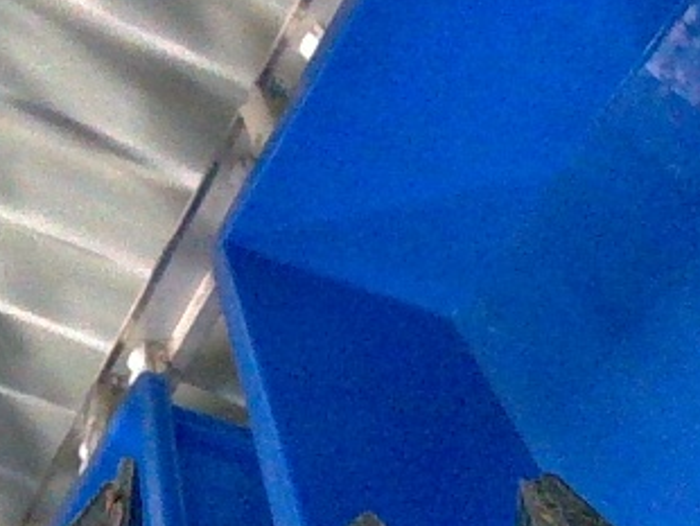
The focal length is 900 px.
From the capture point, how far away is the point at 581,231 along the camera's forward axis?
0.522 metres

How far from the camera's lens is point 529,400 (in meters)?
0.513

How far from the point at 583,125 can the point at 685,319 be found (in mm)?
143

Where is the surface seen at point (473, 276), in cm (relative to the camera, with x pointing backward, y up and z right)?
(-57.8, -0.9, 7.6)

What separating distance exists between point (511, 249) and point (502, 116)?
0.086 meters

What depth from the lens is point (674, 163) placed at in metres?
0.482

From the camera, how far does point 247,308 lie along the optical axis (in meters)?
0.488

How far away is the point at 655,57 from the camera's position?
51.5cm

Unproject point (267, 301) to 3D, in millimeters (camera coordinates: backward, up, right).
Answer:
(-507, -22, -47)

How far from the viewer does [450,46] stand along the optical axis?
0.502m

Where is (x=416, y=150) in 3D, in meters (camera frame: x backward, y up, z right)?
(-0.530, 0.065, 0.037)

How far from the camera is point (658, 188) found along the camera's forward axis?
485 millimetres

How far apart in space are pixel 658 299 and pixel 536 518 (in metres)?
0.395

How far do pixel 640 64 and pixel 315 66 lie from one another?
0.181 m

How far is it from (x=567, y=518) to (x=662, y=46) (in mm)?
472

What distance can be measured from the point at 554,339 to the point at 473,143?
0.398ft

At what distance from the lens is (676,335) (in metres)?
0.445

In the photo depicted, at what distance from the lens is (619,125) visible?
0.523 m
